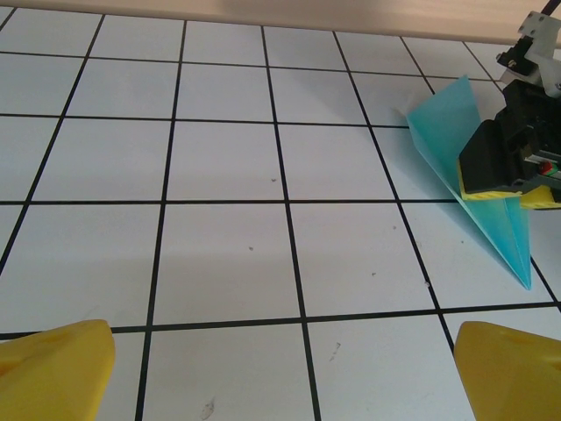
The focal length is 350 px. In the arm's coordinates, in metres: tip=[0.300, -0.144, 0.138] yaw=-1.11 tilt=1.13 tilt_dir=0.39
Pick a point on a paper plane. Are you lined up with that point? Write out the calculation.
Paper plane: at (448, 132)
Where the gripper would land if it went straight down: (248, 413)
Gap right in the image ≈ 0.182 m
Gap up in the image ≈ 0.240 m
Image right, in the arm's axes = (cos(yaw), sin(yaw)) = (cos(-1.11), sin(-1.11)) = (0.445, -0.896)
Image up, in the arm's axes = (-sin(yaw), cos(yaw)) = (0.896, 0.445)
Move = gap right × image right + gap up × image up = 0.182 × (0.445, -0.896) + 0.240 × (0.896, 0.445) = (0.296, -0.056) m
Goal = tip + move = (0.300, -0.144) + (0.296, -0.056) = (0.596, -0.200) m
Distance to move = √(0.296² + (-0.056)²) = 0.301 m
Lined up (within 0.02 m)? 0.301 ≥ 0.02, so no
